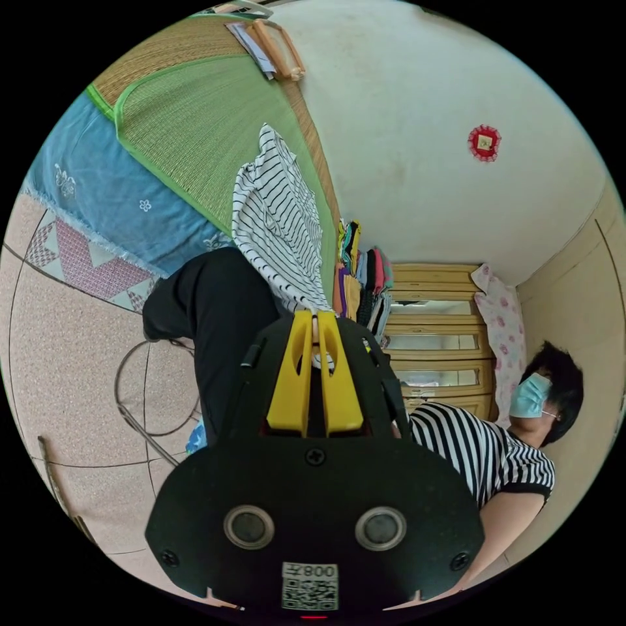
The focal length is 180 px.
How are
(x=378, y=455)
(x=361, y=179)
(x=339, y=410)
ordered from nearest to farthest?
1. (x=378, y=455)
2. (x=339, y=410)
3. (x=361, y=179)

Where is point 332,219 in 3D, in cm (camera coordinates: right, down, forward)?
(13.1, -75.9, 130.3)

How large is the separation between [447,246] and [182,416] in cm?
280.5

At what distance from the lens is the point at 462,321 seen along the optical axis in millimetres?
1803

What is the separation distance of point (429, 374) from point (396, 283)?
1156mm

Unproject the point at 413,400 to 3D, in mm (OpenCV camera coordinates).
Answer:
(1088, 916, 1785)

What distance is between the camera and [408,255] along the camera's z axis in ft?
6.804

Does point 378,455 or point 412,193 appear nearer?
point 378,455

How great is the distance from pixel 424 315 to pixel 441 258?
0.793m

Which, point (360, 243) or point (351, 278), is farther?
point (360, 243)

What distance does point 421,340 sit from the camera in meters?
1.951

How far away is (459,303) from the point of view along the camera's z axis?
1.866 meters

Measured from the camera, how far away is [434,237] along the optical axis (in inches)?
65.08

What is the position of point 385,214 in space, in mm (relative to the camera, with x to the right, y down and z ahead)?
(664, -981, 1527)

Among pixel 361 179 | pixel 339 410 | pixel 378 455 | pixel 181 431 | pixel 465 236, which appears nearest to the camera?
pixel 378 455

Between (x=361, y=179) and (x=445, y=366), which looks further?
(x=445, y=366)

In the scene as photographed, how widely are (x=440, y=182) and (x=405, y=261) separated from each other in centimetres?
122.9

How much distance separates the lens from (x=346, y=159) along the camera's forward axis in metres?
1.036

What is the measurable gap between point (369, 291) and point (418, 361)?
102.3 centimetres

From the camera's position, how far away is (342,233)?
1.519m

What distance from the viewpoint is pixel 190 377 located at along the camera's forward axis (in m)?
0.814

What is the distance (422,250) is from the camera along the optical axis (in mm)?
1927

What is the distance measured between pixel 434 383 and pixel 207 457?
7.689 ft
